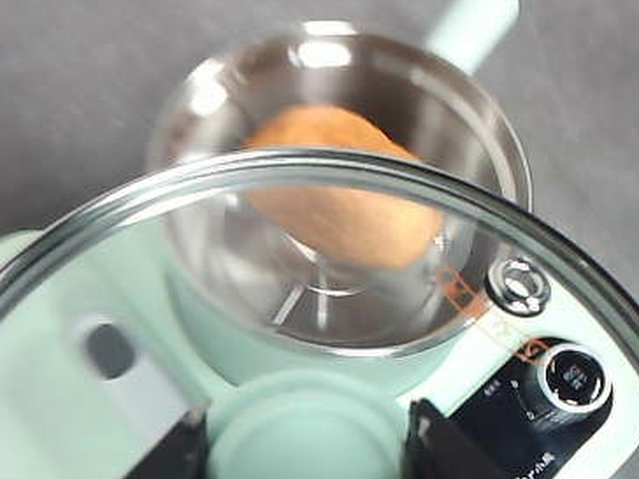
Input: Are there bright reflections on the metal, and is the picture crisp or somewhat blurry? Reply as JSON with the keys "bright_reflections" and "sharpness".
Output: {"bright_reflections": true, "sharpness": "somewhat blurry"}
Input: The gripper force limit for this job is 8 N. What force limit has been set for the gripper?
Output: The gripper force limit is 8 N.
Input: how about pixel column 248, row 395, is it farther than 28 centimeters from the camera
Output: No
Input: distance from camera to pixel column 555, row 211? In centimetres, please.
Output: 49.4
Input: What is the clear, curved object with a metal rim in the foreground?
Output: It is a see-through pot lid.
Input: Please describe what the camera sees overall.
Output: A clear lid with a pale green knob is held in front of the camera, over a pale green cooker with a shiny metal pot. An orange-brown, potato-like item lies in the pot. The cooker has a dark control panel with a round dial, and it sits on a grey surface.
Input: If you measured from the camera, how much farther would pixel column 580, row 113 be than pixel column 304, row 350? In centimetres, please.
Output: 23.6
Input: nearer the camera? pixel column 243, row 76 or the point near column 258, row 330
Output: point near column 258, row 330
